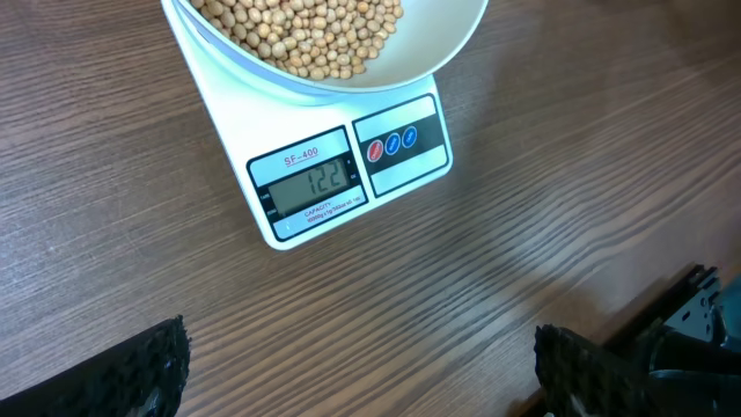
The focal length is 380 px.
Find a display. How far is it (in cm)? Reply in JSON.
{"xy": [302, 190], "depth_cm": 24.0}
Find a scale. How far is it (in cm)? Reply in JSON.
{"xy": [332, 152], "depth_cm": 24.4}
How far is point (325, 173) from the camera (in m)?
0.245
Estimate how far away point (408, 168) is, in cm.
27.2
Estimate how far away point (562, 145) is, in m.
0.358
